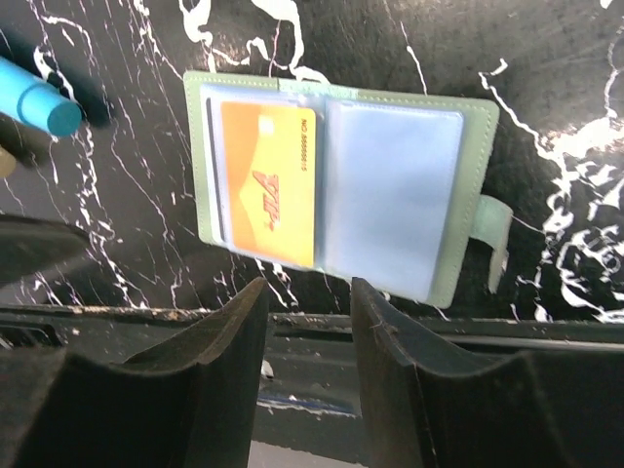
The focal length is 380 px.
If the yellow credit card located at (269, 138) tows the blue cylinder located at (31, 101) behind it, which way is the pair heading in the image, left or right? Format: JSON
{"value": "right"}
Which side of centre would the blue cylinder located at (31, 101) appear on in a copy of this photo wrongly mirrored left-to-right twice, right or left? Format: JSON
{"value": "left"}
